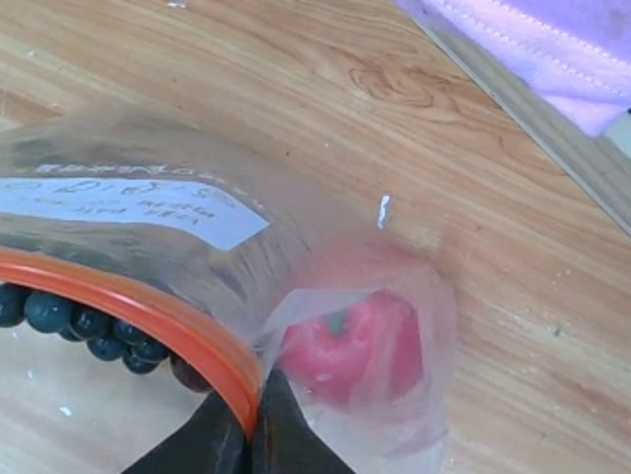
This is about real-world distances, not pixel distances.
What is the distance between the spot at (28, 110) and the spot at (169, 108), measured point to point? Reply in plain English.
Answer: I get 7.3 cm.
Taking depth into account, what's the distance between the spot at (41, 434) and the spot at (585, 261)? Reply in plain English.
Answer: That's roughly 29.3 cm.
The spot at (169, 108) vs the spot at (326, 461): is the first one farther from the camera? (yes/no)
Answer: yes
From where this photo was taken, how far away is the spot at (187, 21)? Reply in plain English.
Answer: About 38.7 cm from the camera.
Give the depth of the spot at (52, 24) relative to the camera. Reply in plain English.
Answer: The spot at (52, 24) sits about 38.2 cm away.
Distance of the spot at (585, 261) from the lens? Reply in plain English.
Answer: I'd say 38.1 cm.
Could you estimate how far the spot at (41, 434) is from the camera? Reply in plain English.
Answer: Estimated at 34.8 cm.
